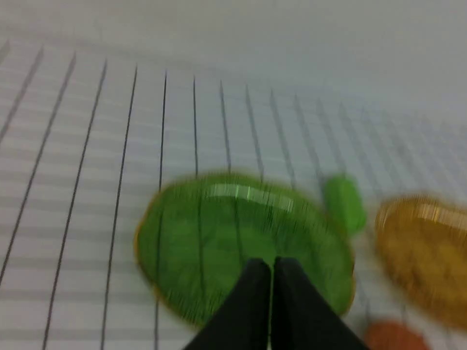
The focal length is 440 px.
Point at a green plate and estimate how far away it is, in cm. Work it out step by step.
Location: (224, 219)
Endpoints: (136, 255), (347, 238)
Span in pixels = sqrt((347 - 136)**2 + (255 - 238)**2) = 212 px
Physical span ~ 24.5 cm
Depth = focal length * physical span / span in pixels = 440 * 24.5 / 212 = 50.8 cm
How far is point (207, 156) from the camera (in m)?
0.618
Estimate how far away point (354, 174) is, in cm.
70.0
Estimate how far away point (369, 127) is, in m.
0.820
